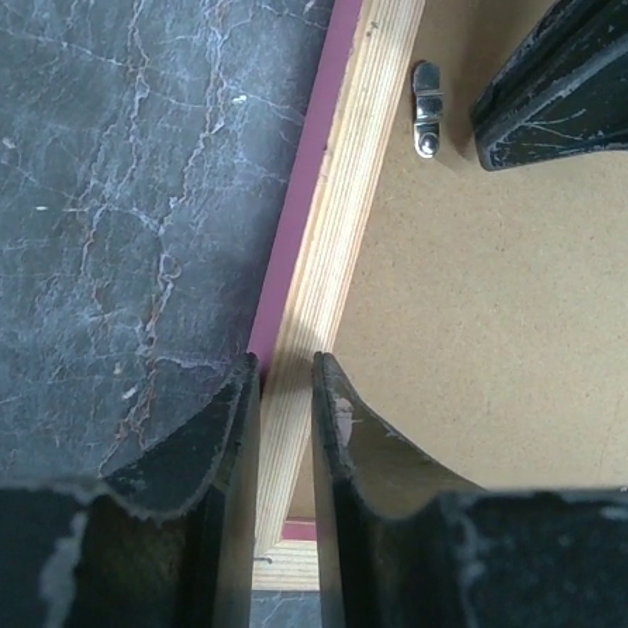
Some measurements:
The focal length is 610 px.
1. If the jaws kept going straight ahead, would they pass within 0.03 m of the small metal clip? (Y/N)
N
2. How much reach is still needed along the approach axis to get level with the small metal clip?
0.061 m
